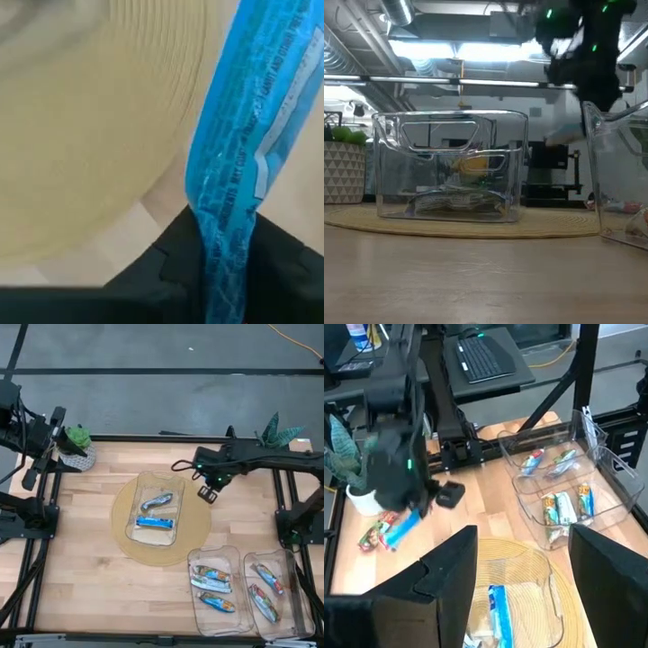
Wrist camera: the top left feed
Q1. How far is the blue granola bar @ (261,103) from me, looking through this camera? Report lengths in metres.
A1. around 0.074m

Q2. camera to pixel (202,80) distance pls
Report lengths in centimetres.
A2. around 22.3cm

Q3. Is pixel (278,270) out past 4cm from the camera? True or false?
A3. true

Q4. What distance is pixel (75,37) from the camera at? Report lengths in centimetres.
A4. around 21.5cm

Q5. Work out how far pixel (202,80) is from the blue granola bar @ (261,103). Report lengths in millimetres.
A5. around 154mm

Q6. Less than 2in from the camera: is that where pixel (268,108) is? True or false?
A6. false

